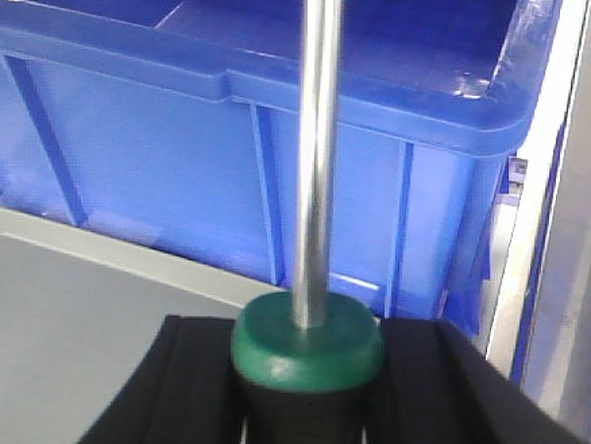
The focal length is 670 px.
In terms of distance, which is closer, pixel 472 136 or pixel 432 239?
pixel 472 136

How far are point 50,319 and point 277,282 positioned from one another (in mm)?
131

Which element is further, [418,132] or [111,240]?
[111,240]

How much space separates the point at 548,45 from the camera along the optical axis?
0.917 feet

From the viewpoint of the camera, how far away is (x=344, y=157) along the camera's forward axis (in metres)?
0.295

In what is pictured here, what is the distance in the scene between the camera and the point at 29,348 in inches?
14.88

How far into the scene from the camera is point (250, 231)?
368 mm

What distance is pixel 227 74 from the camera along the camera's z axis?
10.65 inches

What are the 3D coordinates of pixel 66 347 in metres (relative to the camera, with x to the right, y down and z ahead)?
(-0.126, 0.069, 0.378)

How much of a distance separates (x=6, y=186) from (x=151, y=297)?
0.126 m

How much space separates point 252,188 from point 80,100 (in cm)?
9.8

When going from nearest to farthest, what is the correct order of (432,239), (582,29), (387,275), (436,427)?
(436,427) → (432,239) → (387,275) → (582,29)

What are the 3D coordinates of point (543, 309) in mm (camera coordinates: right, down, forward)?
(135, 48, 365)

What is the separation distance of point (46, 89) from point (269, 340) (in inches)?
11.25

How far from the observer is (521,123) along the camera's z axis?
250 mm

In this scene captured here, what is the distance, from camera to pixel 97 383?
36.2 centimetres

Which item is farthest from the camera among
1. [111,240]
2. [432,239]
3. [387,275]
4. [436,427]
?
[111,240]

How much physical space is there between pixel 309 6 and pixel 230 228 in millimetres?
283

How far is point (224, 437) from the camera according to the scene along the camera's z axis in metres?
0.090

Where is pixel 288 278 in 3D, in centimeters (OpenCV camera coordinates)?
(-0.4, 3.3, 39.2)

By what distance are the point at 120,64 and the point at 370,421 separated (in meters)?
0.221

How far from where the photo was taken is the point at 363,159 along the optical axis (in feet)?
0.957

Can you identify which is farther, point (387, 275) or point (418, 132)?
point (387, 275)
